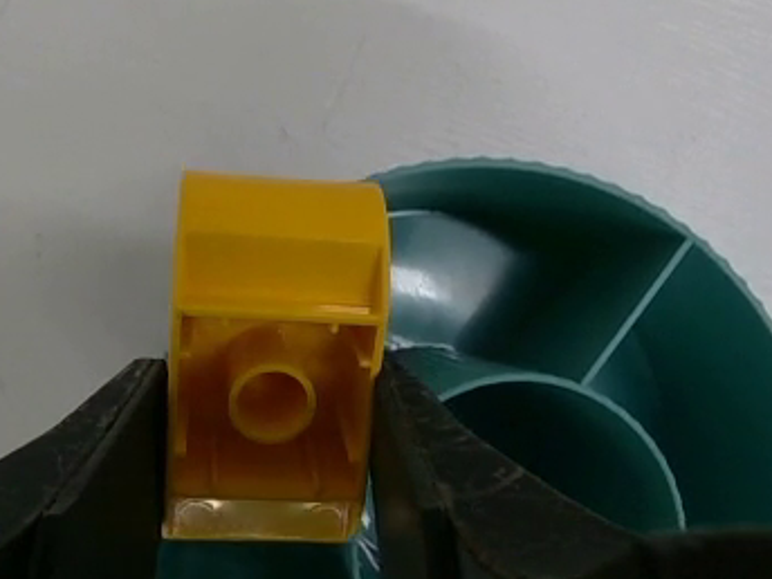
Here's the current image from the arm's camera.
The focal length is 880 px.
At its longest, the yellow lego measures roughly two inches.
